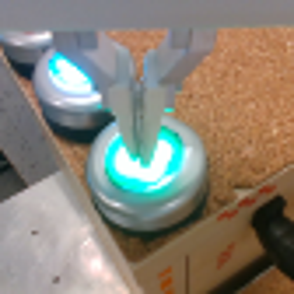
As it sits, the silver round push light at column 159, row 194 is 3.9 centimetres tall.
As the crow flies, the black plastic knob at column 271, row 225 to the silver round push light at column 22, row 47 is 22.1 centimetres.
